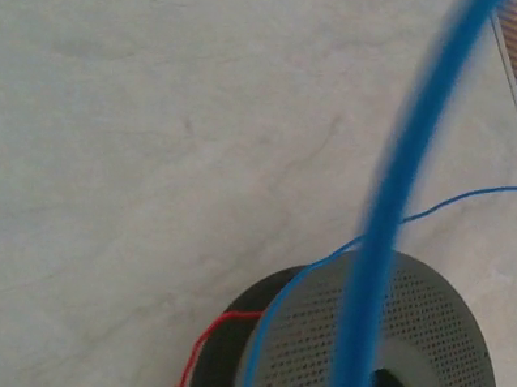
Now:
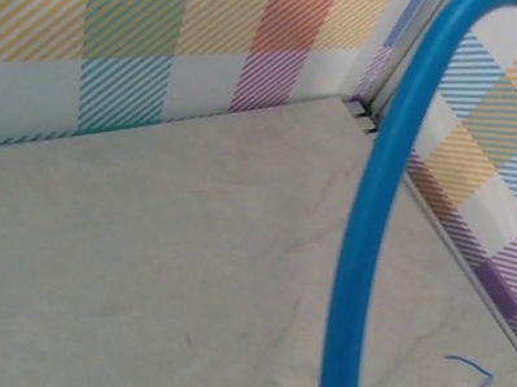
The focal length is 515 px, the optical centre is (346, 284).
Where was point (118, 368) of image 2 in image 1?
[82, 136]
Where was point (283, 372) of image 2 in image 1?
[304, 204]
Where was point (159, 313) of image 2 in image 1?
[154, 76]
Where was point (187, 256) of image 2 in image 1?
[205, 6]
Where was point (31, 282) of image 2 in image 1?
out of view
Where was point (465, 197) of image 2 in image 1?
out of view
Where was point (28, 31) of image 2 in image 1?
out of view
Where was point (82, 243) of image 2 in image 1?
out of view
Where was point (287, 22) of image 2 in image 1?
out of view
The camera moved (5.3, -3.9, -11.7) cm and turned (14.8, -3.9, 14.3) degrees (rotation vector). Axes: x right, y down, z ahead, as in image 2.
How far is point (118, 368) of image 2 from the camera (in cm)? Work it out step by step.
Match in image 1: (82, 136)
Lens distortion: small
Without the rotation = (82, 136) rotated by (-14.8, 3.9, -14.3) degrees = (120, 335)
Disparity in y = 335 - 368 = -33 px
Pixels from centre = 335 - 284 = 51 px
Depth = (focal length * move down - pixels from centre * move ahead) / disparity = (515 * (-3.9) - 51 * (-11.7)) / (-33) = (-2008.5 - (-596.7)) / (-33) = -1411.8 / (-33) = 42.8 cm
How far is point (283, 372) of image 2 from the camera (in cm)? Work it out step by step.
Match in image 1: (304, 204)
Lens distortion: small
Without the rotation = (304, 204) rotated by (-14.8, 3.9, -14.3) degrees = (337, 345)
Disparity in x = 337 - 283 = 54 px
Pixels from centre = 337 - 346 = -9 px
Depth = (focal length * move right - pixels from centre * move ahead) / disparity = (515 * 5.3 - (-9) * (-11.7)) / 54 = (2729.5 - 105.3) / 54 = 2624.2 / 54 = 48.6 cm
